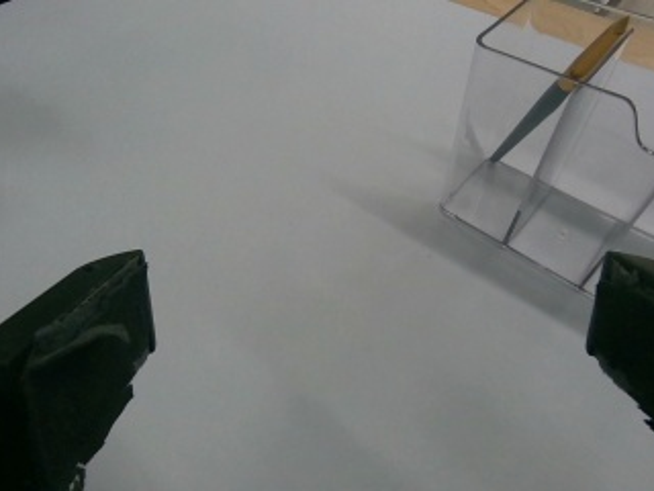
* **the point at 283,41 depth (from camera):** 37 centimeters.
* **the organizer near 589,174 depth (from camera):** 18 centimeters.
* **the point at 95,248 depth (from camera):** 25 centimeters.
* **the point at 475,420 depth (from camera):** 19 centimeters.
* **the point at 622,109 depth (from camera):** 15 centimeters.
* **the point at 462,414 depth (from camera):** 19 centimeters.
